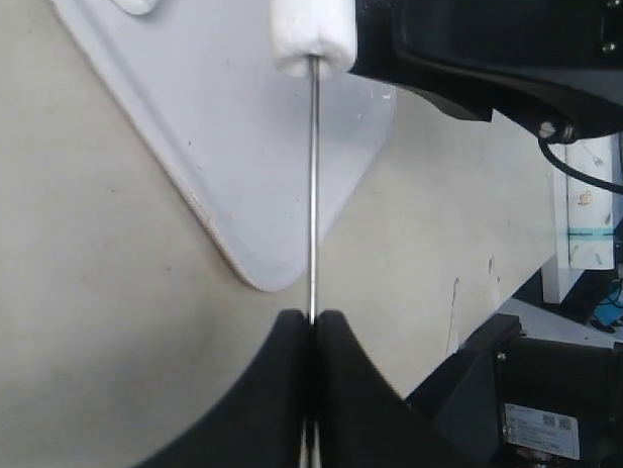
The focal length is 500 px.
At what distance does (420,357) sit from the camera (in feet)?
1.270

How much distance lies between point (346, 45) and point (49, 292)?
0.401ft

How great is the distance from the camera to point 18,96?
15.6 cm

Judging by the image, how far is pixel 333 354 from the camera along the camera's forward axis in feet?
0.307

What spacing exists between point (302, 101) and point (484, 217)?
0.317 m

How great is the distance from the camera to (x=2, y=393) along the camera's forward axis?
0.492 feet

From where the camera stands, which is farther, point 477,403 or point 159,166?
point 477,403

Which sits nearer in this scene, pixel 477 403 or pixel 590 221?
pixel 477 403

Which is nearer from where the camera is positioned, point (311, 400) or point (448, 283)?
point (311, 400)

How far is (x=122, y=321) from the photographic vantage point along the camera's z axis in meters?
0.182

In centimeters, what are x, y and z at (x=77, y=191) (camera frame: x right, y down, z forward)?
(-8.0, -1.5, 17.0)

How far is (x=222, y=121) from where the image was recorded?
0.225m

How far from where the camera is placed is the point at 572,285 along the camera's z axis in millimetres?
875

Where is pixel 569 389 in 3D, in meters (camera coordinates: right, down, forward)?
(0.216, 0.129, 0.427)

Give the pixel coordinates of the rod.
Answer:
(311, 195)

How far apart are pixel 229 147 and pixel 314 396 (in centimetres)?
14.9

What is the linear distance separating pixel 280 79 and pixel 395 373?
215mm

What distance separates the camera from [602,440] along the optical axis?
0.416 m

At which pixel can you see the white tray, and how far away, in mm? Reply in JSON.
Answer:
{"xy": [239, 145], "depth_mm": 233}
